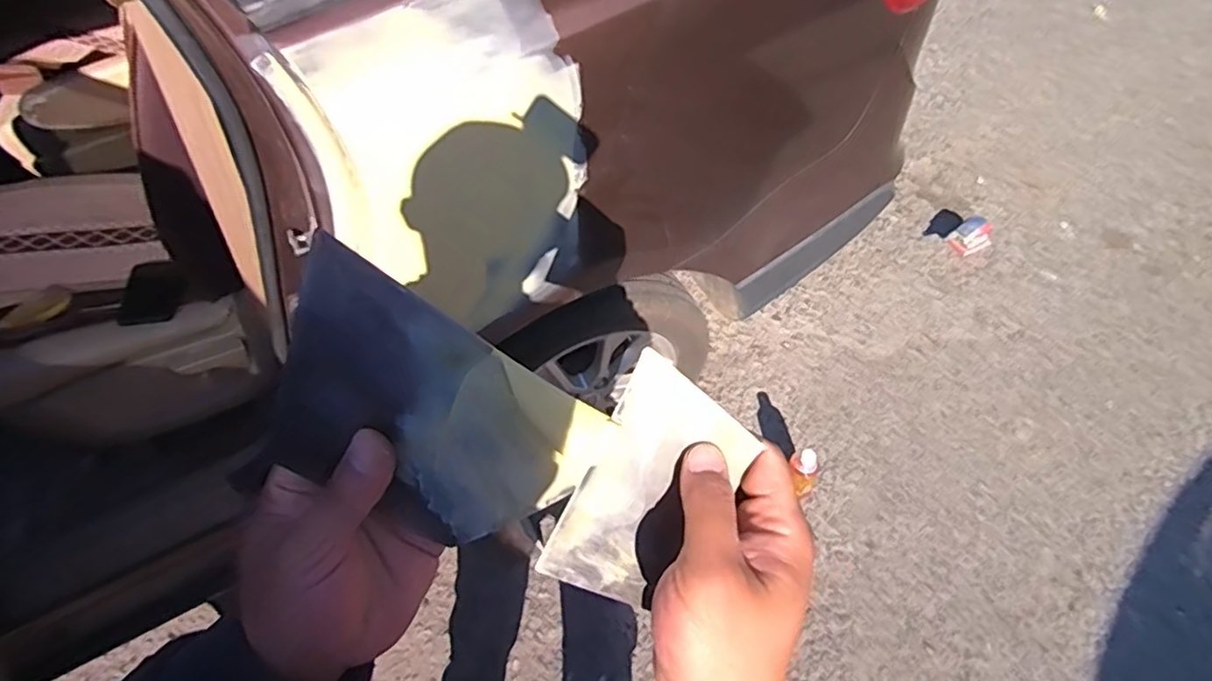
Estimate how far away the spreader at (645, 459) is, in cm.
31.9
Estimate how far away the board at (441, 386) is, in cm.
27.9
